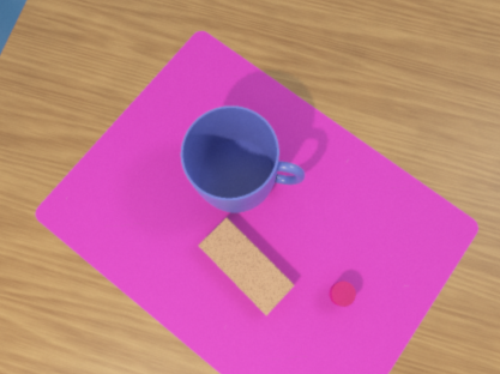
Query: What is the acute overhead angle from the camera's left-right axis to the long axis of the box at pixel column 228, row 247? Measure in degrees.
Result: 45°.
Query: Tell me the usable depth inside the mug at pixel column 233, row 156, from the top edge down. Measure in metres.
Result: 0.09 m.
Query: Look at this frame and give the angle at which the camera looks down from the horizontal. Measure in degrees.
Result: 78°.
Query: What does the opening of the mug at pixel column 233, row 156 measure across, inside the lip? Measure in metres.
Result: 0.09 m.
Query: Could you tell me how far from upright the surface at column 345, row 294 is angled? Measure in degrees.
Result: 90°.
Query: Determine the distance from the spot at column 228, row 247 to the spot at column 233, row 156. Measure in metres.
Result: 0.11 m.
